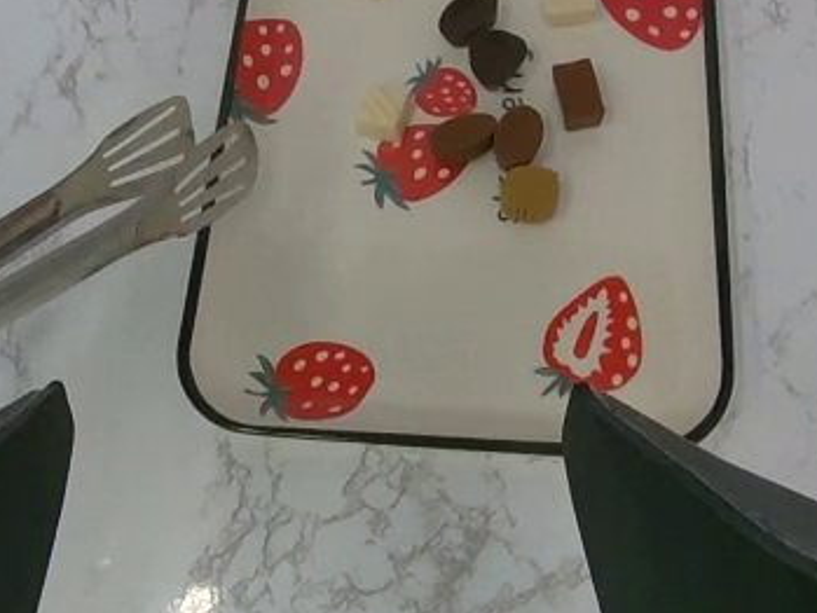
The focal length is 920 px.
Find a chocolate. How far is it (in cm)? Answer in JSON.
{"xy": [574, 78], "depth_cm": 47.9}
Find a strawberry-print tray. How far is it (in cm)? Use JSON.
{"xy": [366, 300], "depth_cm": 47.3}
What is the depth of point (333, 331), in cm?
47.0
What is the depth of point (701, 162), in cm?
46.3
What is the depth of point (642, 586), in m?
0.11
